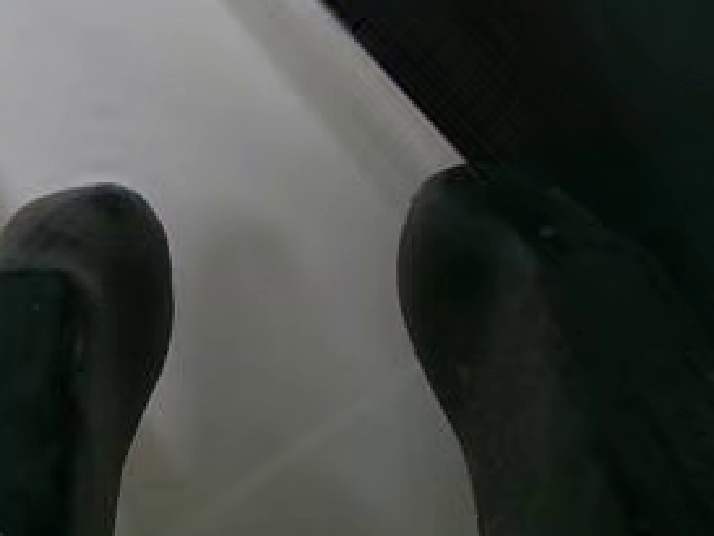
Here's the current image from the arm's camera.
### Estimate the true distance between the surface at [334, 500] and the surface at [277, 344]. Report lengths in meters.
Straight line: 0.019 meters.

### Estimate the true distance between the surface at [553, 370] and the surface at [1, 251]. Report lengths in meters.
Straight line: 0.040 meters.

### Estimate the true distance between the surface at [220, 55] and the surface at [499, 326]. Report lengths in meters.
Straight line: 0.069 meters.

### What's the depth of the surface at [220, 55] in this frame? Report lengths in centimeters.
13.8 centimeters or so.

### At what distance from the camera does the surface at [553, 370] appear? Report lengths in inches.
It's 2.8 inches away.

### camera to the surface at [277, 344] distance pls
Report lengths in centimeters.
I'd estimate 12.6 centimeters.

